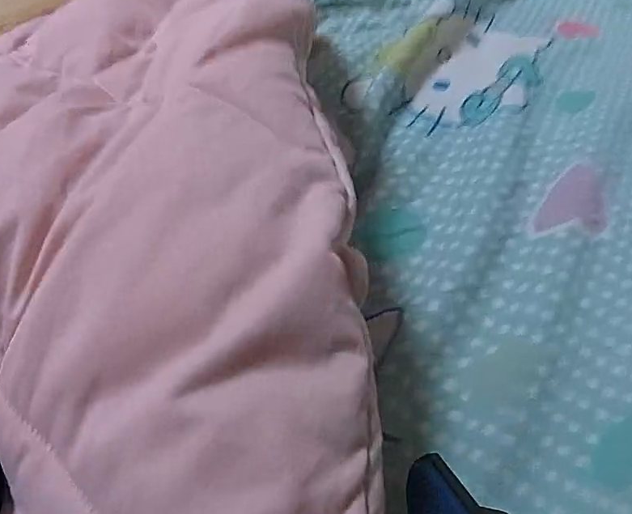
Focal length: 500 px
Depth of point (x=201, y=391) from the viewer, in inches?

3.2 in.

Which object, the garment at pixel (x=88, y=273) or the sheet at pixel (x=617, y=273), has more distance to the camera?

The sheet is the farther one.

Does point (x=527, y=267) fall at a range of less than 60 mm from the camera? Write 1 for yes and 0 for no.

0

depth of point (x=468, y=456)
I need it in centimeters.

Roughly 11.5 cm from the viewpoint.

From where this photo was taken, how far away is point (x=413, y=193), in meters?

I'd say 0.169 m.

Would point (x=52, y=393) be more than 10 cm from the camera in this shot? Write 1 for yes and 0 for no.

0

